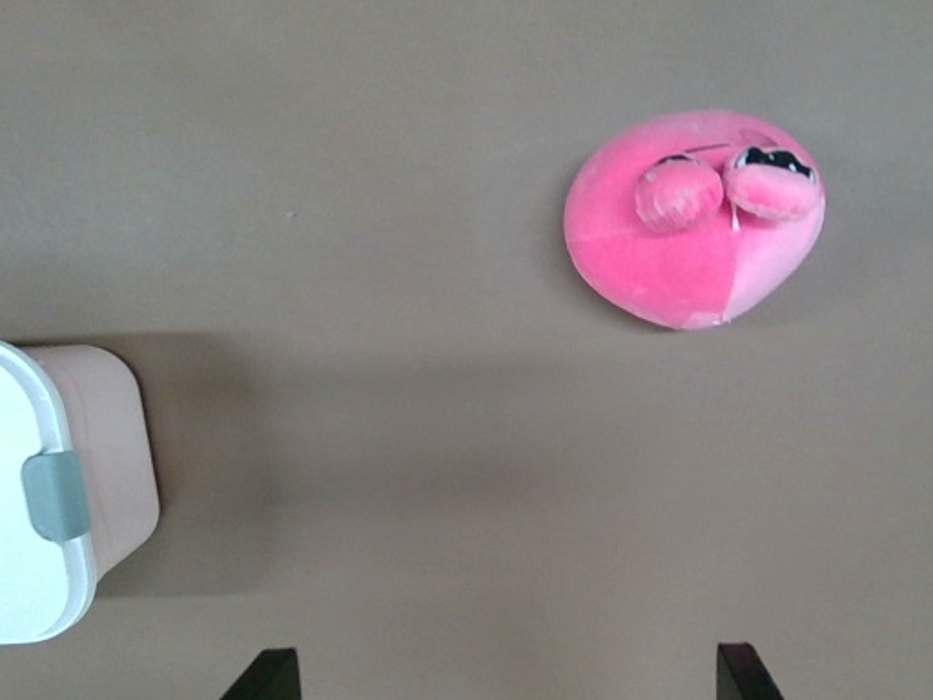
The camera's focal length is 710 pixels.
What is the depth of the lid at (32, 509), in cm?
55.0
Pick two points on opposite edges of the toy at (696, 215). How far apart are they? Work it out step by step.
True span: about 15.0 cm
Endpoints: (618, 137), (772, 291)
Span in the image = sqrt((772 - 618)^2 + (291 - 137)^2) = 218 px
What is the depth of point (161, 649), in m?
0.71
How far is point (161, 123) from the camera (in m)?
0.60
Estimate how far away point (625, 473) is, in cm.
63.8
